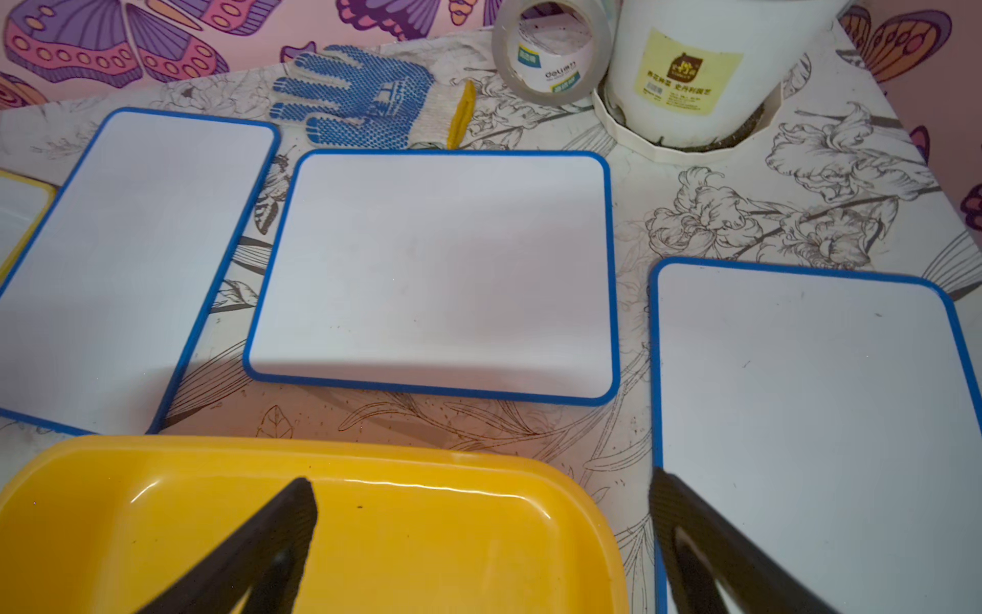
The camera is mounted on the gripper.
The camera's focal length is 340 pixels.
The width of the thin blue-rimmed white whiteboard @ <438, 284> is 211 mm.
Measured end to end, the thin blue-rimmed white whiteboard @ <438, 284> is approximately 303 mm.
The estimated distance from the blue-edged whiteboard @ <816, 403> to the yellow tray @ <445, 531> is 272 mm.
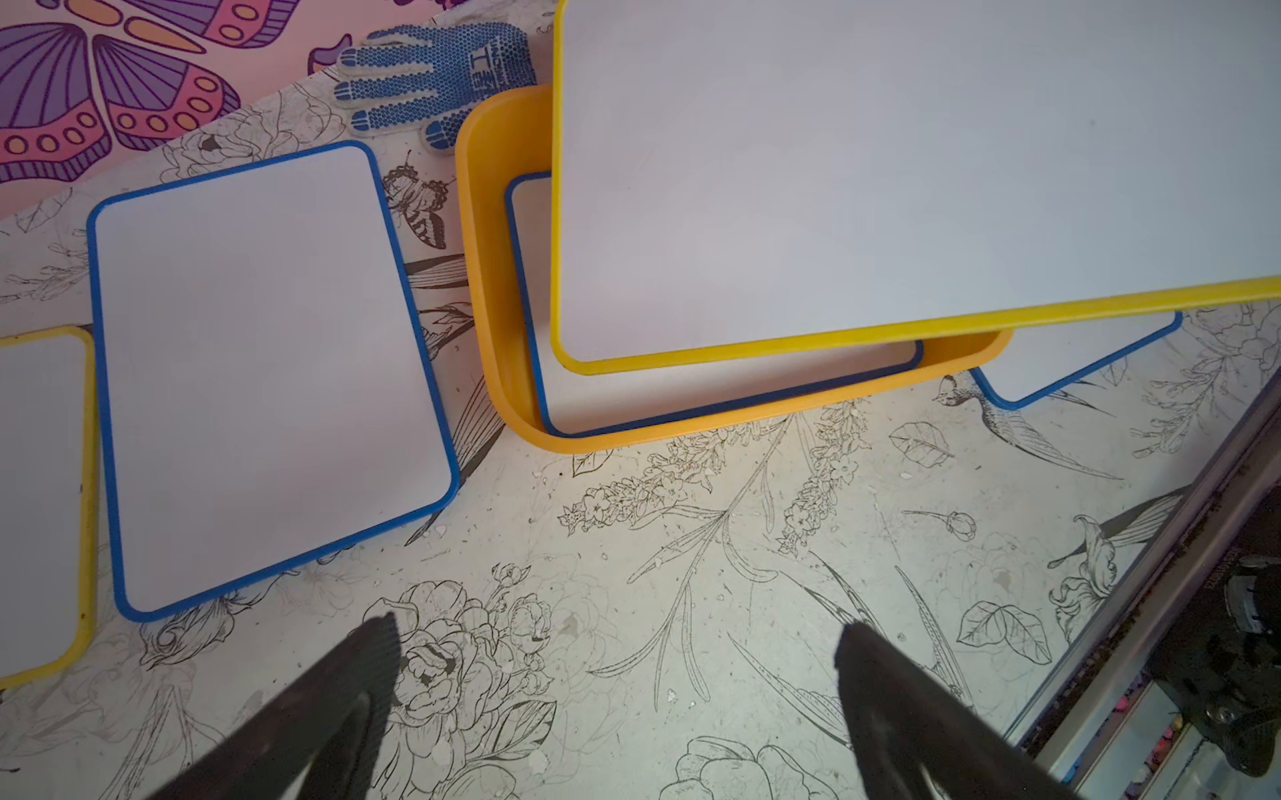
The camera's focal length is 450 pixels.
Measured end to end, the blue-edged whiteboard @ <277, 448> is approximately 299 mm.
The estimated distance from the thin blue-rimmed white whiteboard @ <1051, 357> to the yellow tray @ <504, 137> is 463 mm.
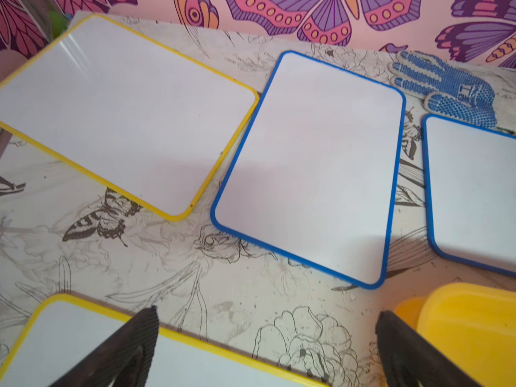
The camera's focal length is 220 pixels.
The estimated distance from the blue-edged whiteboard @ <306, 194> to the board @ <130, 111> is 251 mm.
